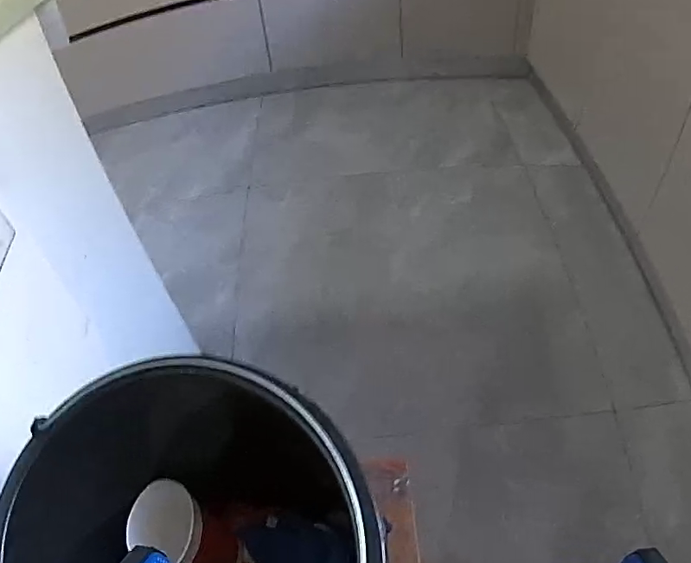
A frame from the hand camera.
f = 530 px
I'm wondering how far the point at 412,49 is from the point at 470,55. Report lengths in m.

0.204

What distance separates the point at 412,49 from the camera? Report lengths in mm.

1695

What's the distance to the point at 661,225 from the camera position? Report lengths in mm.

1010

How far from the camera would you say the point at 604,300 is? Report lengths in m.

1.122

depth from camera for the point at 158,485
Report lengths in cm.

36.1

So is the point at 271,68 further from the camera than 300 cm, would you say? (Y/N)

N

